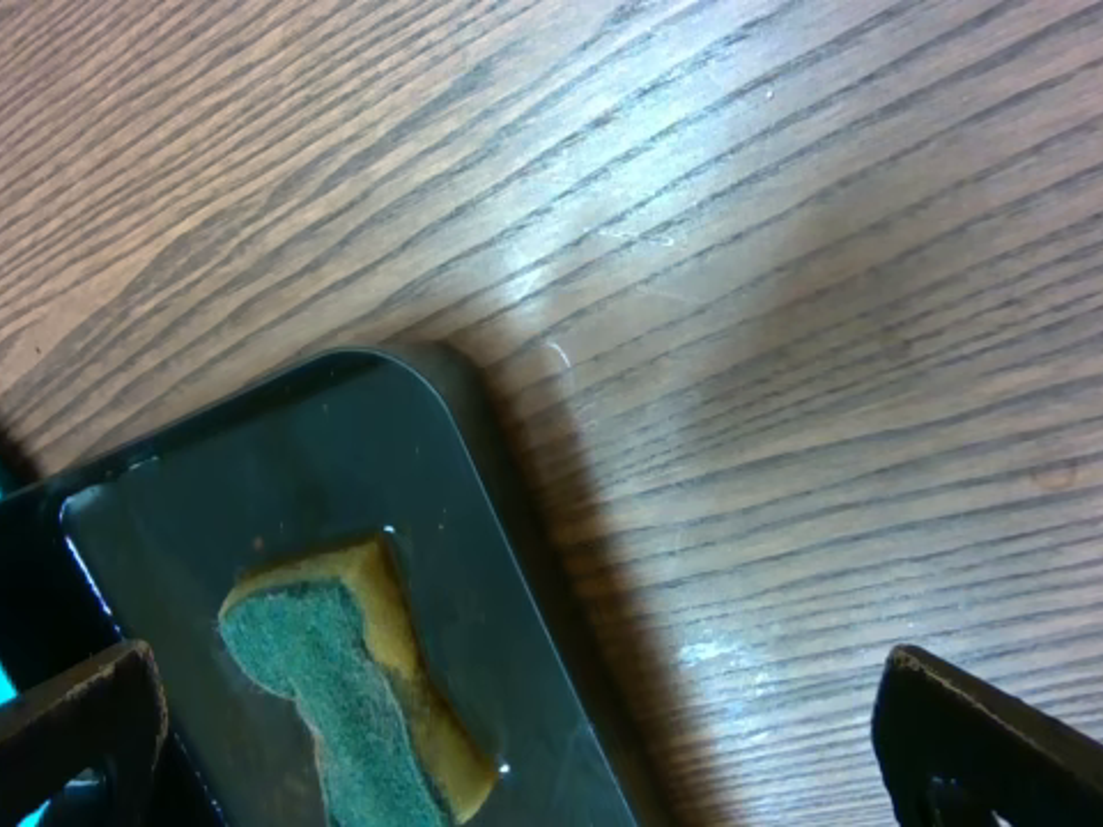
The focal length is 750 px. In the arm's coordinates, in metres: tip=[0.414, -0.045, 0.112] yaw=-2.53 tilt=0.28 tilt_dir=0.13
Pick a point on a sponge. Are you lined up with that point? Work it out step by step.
Sponge: pixel (315, 612)
Spot straight below the gripper: (625, 413)
Gap right in the image ~ -0.082 m
Gap up in the image ~ -0.057 m
Image right, in the arm's axes = (cos(yaw), sin(yaw)) = (cos(-2.53), sin(-2.53)) = (-0.819, -0.574)
Image up, in the arm's axes = (-sin(yaw), cos(yaw)) = (0.574, -0.819)
Move = gap right * image right + gap up * image up = -0.082 * (-0.819, -0.574) + (-0.057) * (0.574, -0.819) = (0.034, 0.094) m
Goal = tip + move = (0.414, -0.045) + (0.034, 0.094) = (0.448, 0.049) m
Length of the move = sqrt(0.034**2 + 0.094**2) = 0.100 m
Lined up (within 0.02 m)? 0.100 >= 0.02, so no
